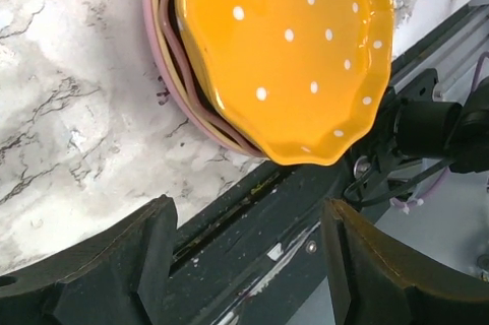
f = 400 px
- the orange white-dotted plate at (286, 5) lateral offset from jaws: Right 2.0 centimeters
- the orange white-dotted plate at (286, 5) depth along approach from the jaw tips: 15.5 centimeters
